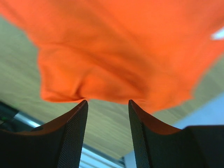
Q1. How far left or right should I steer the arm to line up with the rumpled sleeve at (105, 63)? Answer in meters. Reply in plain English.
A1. To be in line with the rumpled sleeve at (105, 63), the fingertips should slide 0.005 metres left.

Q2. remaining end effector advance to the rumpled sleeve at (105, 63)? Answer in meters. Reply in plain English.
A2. Ignoring sideways offset, the rumpled sleeve at (105, 63) is ahead of the fingertips along the tool axis by 0.079 metres.

